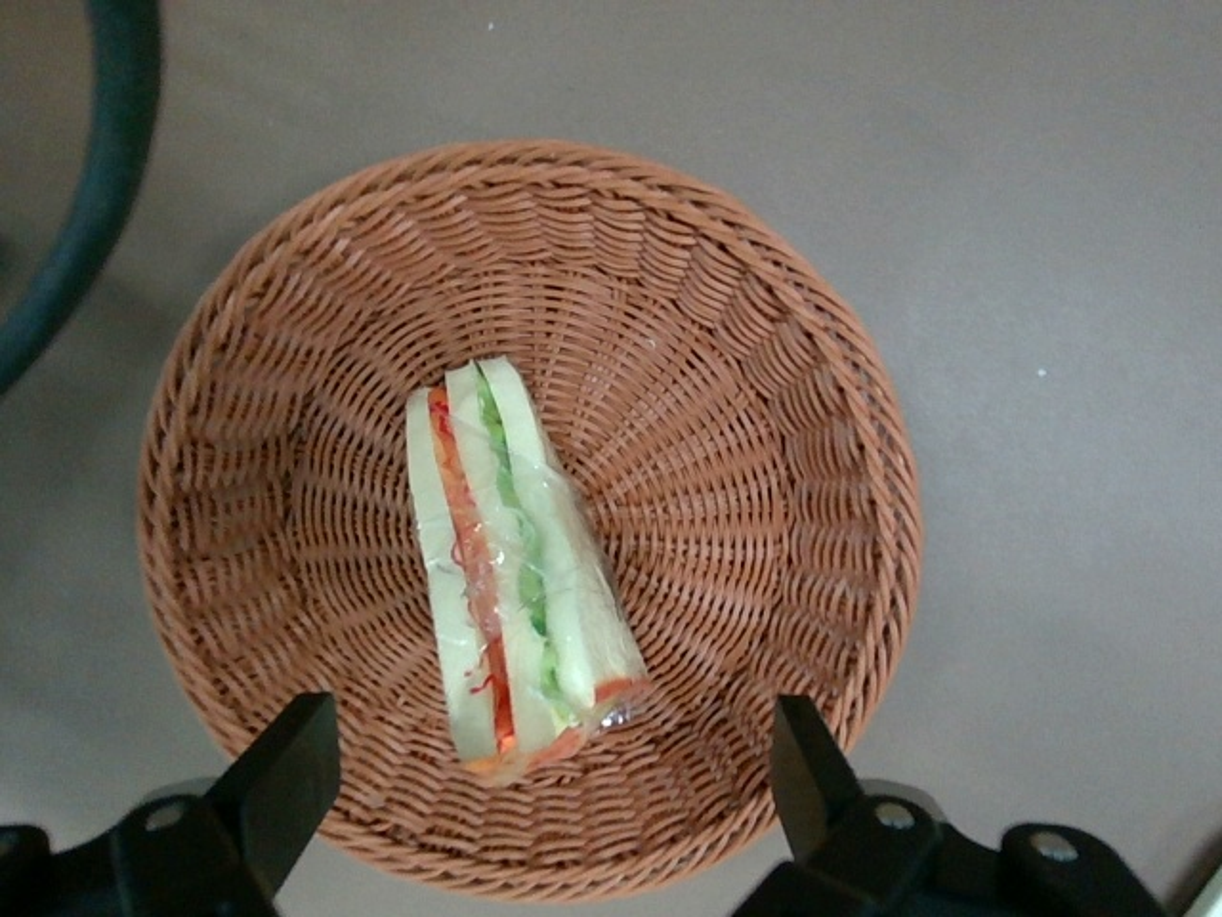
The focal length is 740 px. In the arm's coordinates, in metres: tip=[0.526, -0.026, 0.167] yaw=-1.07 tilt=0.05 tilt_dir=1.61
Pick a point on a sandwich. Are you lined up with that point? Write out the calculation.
Sandwich: pixel (506, 574)
Spot straight below the gripper: (588, 597)
Offset right in the picture ≈ -0.027 m
Offset up in the picture ≈ 0.008 m
Picture right, in the arm's axes = (cos(yaw), sin(yaw)) = (cos(-1.07), sin(-1.07)) = (0.480, -0.877)
Picture up, in the arm's axes = (-sin(yaw), cos(yaw)) = (0.877, 0.480)
Move = offset right · picture right + offset up · picture up = -0.027 · (0.480, -0.877) + 0.008 · (0.877, 0.480) = (-0.006, 0.028) m
Target = tip + move = (0.526, -0.026) + (-0.006, 0.028) = (0.520, 0.002) m
Distance to move = √((-0.006)² + 0.028²) = 0.029 m
Lined up (within 0.02 m)? 0.029 ≥ 0.02, so no
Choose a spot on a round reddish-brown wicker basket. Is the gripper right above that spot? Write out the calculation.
Round reddish-brown wicker basket: pixel (764, 383)
Spot straight below the gripper: (588, 597)
Offset right in the picture ≈ 0.066 m
Offset up in the picture ≈ 0.066 m
Picture right, in the arm's axes = (cos(yaw), sin(yaw)) = (cos(-1.07), sin(-1.07)) = (0.480, -0.877)
Picture up, in the arm's axes = (-sin(yaw), cos(yaw)) = (0.877, 0.480)
Move = offset right · picture right + offset up · picture up = 0.066 · (0.480, -0.877) + 0.066 · (0.877, 0.480) = (0.090, -0.026) m
Target = tip + move = (0.526, -0.026) + (0.090, -0.026) = (0.616, -0.052) m
Distance to move = √(0.090² + (-0.026)²) = 0.094 m
Lined up (within 0.02 m)? 0.094 ≥ 0.02, so no
